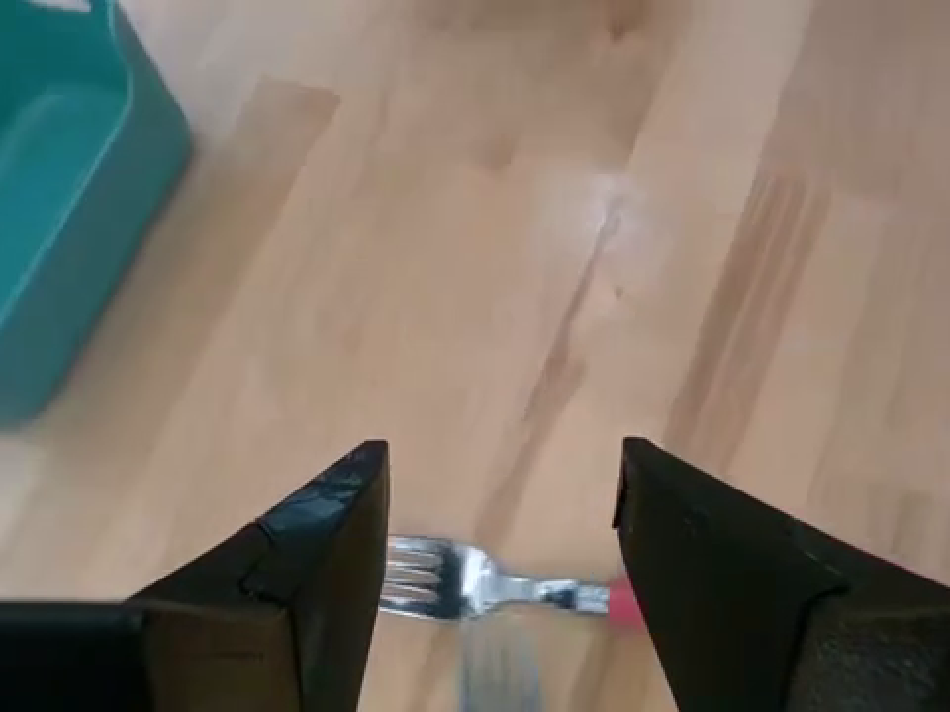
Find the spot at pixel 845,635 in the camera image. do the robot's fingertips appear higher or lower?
higher
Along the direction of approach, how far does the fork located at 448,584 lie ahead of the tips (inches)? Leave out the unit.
3.2
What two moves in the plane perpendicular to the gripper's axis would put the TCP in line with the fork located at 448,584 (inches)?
left 0.2 and down 3.5
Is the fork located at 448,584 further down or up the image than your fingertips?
down
